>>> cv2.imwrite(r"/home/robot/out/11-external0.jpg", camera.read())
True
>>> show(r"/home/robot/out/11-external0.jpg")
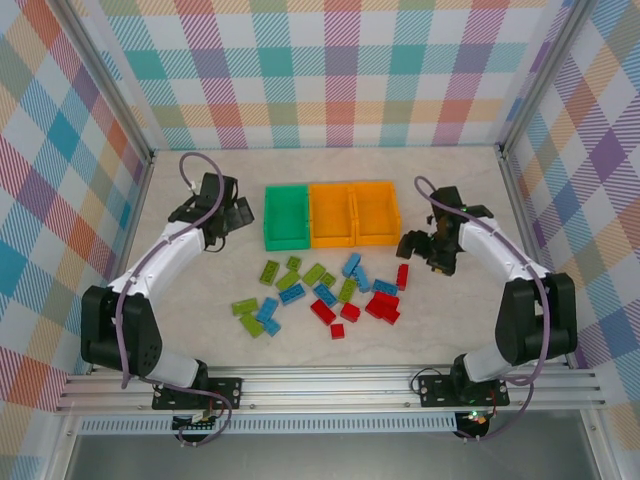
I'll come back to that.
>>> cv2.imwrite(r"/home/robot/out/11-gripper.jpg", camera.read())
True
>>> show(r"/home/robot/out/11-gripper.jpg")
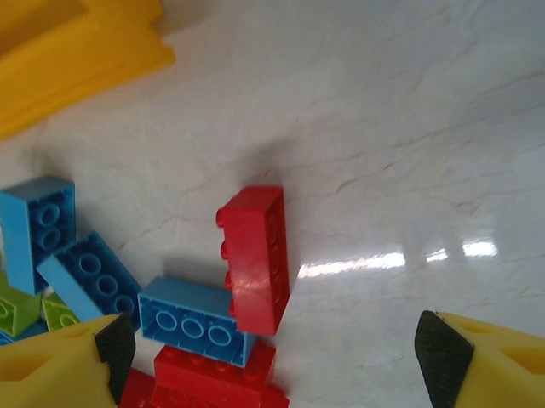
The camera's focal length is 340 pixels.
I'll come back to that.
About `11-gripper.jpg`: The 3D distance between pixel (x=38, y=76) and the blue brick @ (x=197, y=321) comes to 13 cm.
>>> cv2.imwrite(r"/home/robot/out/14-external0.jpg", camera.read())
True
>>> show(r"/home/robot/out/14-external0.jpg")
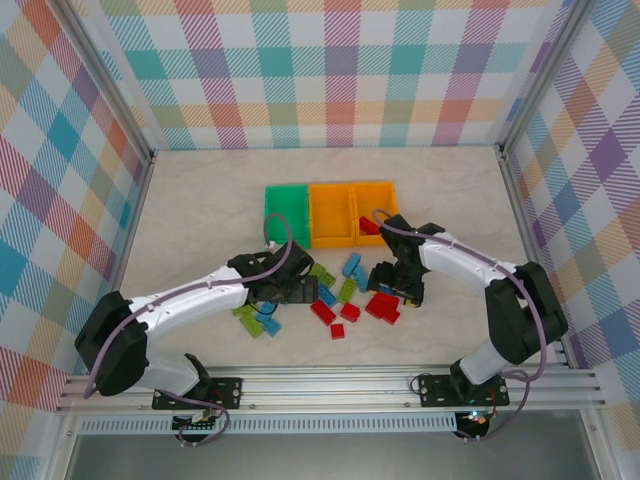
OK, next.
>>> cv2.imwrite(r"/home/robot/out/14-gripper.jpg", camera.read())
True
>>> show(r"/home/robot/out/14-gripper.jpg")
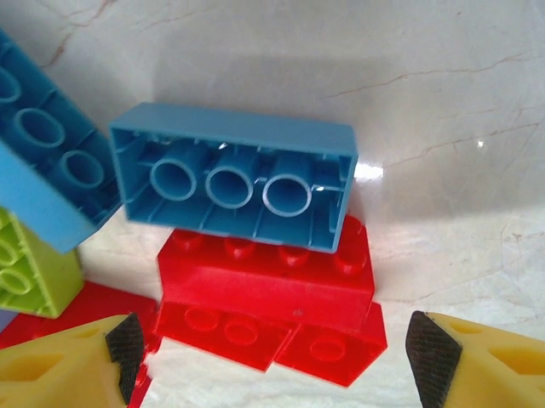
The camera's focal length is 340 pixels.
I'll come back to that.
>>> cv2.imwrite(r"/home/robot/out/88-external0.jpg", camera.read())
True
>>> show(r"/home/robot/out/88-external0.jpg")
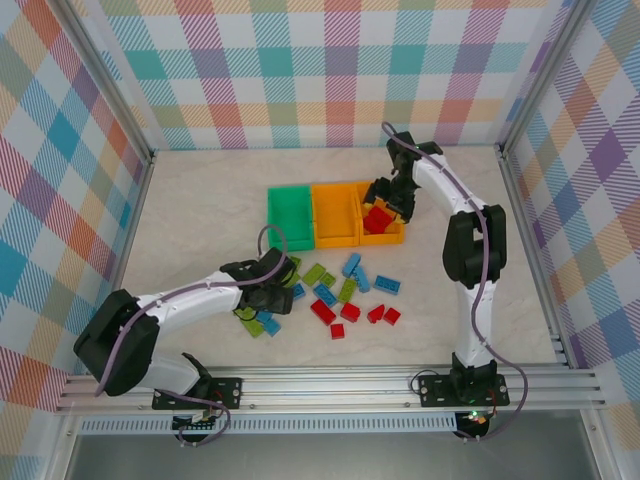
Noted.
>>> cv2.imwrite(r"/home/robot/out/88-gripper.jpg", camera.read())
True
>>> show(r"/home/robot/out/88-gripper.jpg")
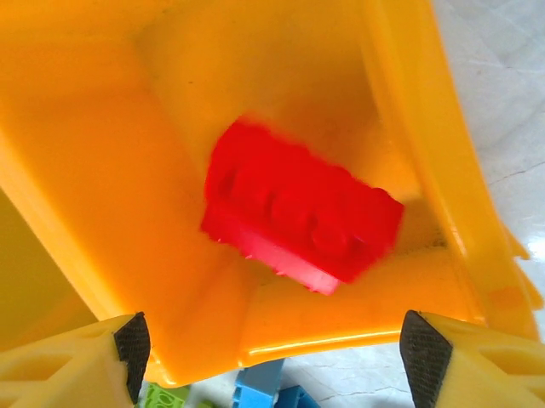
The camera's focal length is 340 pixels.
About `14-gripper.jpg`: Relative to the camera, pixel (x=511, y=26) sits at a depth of 8 cm.
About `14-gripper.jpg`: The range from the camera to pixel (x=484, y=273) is 12 cm.
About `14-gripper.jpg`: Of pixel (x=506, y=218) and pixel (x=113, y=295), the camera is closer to pixel (x=506, y=218).
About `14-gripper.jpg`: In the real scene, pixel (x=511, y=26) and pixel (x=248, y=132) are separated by 7 cm, point to point.
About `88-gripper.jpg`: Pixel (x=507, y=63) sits 12 cm from the camera.
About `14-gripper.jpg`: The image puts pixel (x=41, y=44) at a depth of 10 cm.
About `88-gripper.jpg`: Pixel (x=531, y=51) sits 12 cm from the camera.
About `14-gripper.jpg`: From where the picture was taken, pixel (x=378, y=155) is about 10 cm away.
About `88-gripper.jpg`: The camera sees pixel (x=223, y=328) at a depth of 16 cm.
